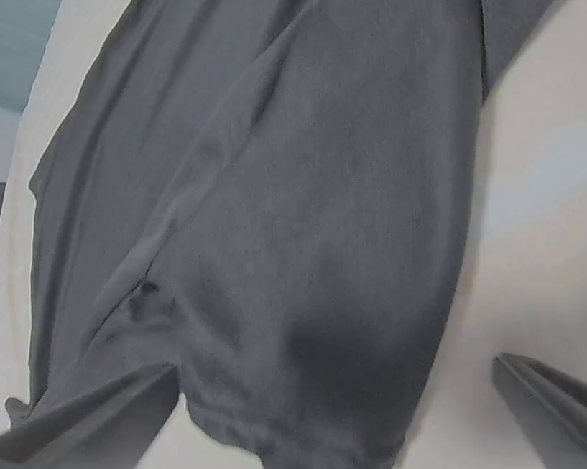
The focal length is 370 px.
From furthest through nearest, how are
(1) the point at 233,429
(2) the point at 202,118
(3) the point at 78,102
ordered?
(3) the point at 78,102 > (2) the point at 202,118 > (1) the point at 233,429

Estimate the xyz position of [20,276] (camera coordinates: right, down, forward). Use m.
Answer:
(-0.409, 0.073, 0.495)

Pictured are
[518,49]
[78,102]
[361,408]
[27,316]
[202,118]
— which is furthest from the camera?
[27,316]

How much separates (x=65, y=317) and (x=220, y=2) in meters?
0.288

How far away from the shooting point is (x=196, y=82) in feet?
0.671

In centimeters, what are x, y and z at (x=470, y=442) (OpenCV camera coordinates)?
(4.7, 5.8, 9.0)

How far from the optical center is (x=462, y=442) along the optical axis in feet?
0.300

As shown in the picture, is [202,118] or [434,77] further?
[202,118]

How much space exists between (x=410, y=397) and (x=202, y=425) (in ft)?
0.298

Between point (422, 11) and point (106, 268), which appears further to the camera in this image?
point (106, 268)

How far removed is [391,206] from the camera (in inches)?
4.27

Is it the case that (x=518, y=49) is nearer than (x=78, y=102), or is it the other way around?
(x=518, y=49)

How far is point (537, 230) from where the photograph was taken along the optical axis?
8.5 centimetres

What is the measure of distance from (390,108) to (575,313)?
3.14 inches

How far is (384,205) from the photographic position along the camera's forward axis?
0.110 m

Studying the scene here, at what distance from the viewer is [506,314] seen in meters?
0.088

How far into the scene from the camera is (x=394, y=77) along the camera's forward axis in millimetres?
111

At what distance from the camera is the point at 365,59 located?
4.59 inches

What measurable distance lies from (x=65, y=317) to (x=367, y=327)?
301 mm

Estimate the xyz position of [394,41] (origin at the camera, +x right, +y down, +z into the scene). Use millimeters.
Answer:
(34, -64, 111)

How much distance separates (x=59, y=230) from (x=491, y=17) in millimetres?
386

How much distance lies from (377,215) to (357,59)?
56mm

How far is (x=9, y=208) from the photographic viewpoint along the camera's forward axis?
679 mm
